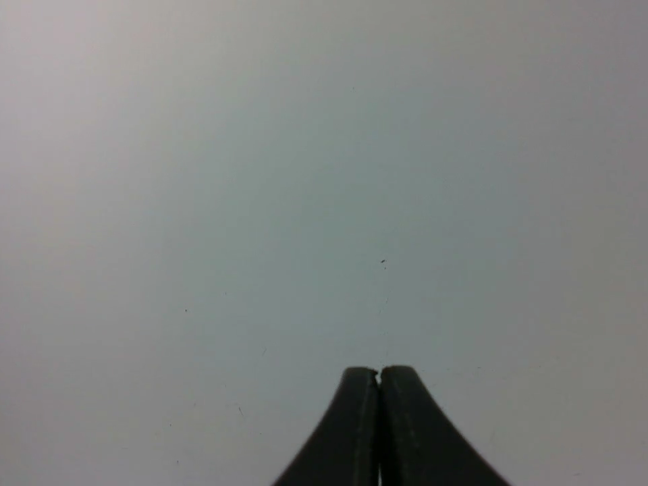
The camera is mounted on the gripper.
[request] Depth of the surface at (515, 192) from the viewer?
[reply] Maybe 61.2 cm.
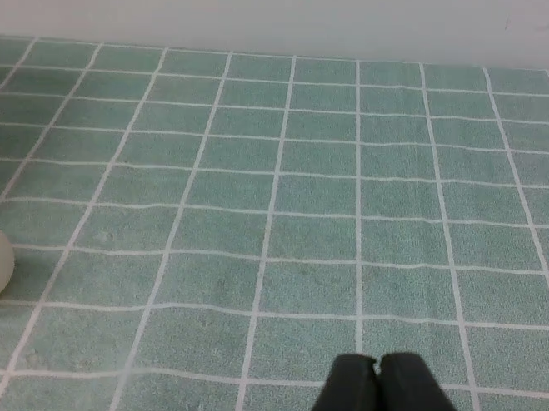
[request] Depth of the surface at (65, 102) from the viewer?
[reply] Maybe 53.7 cm.
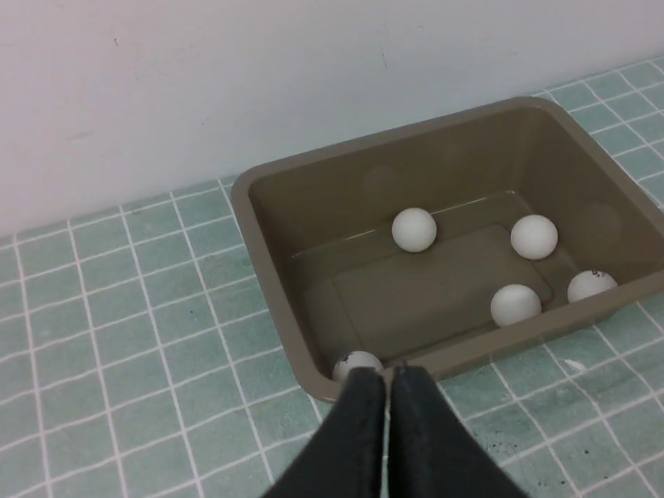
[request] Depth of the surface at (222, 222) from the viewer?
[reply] Maybe 60.8 cm.
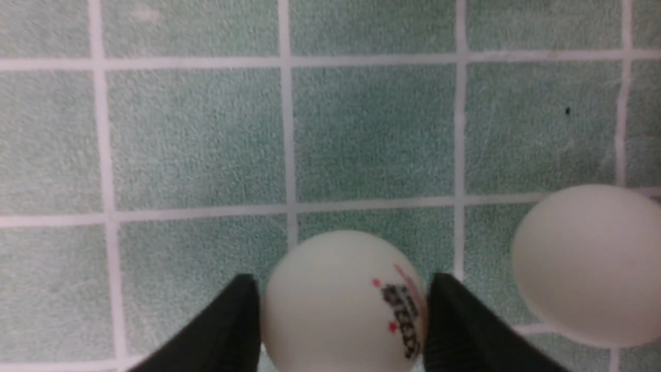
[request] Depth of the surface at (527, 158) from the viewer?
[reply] Maybe 13.5 cm.
